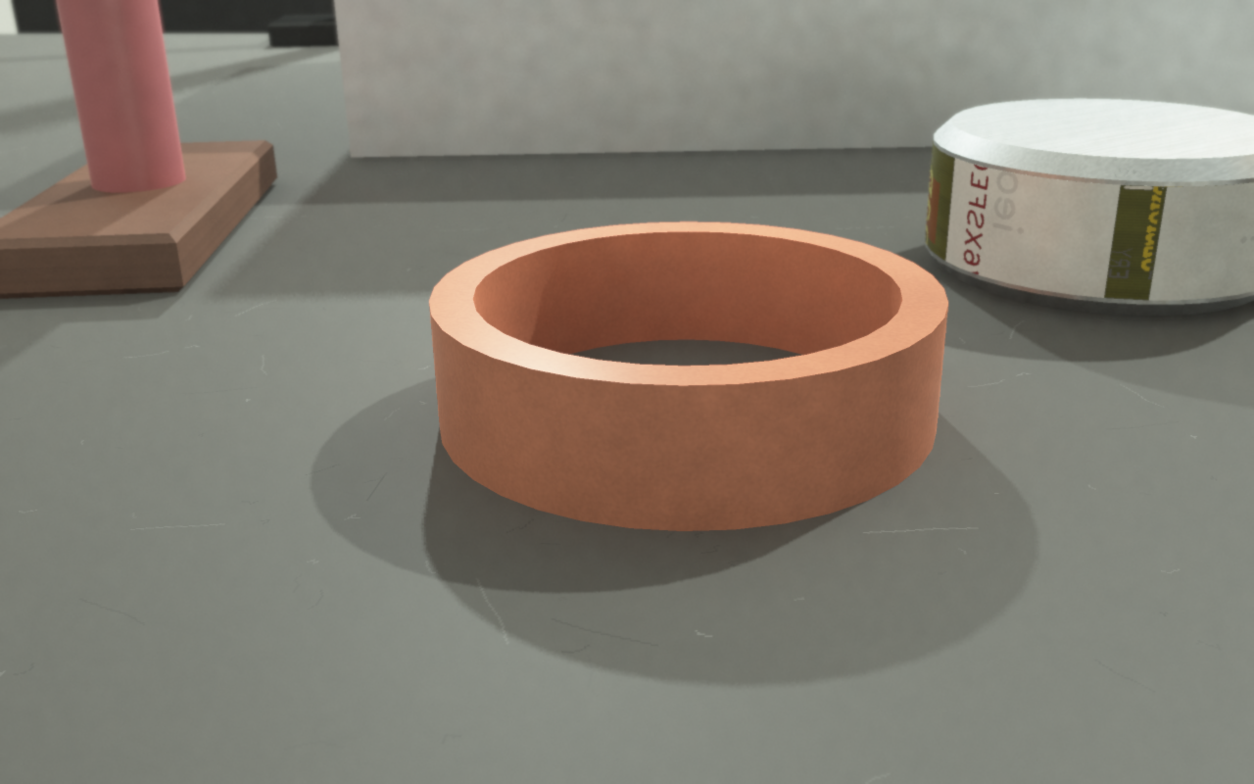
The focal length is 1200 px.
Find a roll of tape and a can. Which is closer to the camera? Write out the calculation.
Roll of tape: pixel (689, 416), depth: about 17.5 cm
Can: pixel (1097, 205), depth: about 25.6 cm
Comparison: 17.5 < 25.6
Closer: roll of tape
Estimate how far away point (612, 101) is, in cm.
43.2
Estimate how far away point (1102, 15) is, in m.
0.423
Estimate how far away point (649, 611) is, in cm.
16.3
